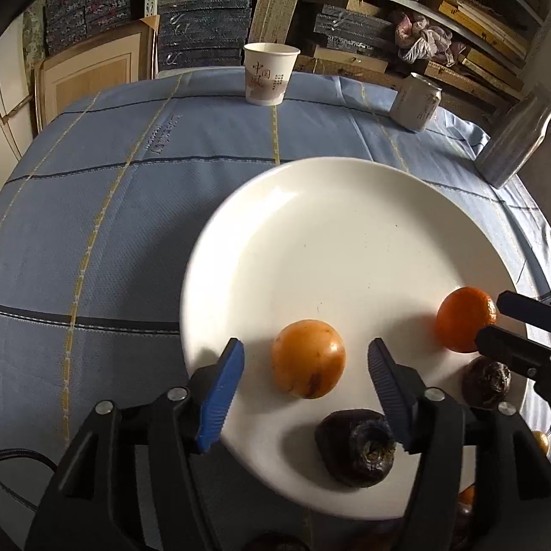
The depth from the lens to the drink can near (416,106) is 11.8 inches.
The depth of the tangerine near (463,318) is 5.8 inches.
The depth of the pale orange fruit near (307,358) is 4.6 inches.
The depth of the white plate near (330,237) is 7.5 inches.
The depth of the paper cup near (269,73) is 9.7 inches.
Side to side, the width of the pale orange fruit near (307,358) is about 1.5 inches.
